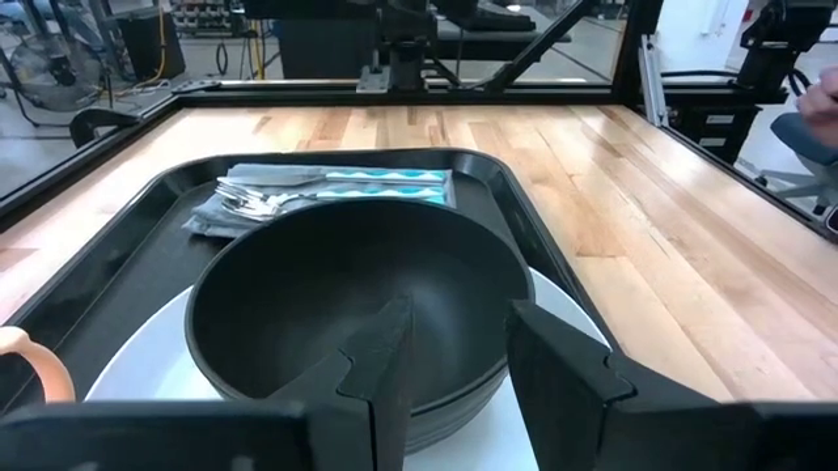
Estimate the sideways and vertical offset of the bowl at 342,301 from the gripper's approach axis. left by 2.4 in, down by 2.7 in
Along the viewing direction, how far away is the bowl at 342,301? 10.2 in
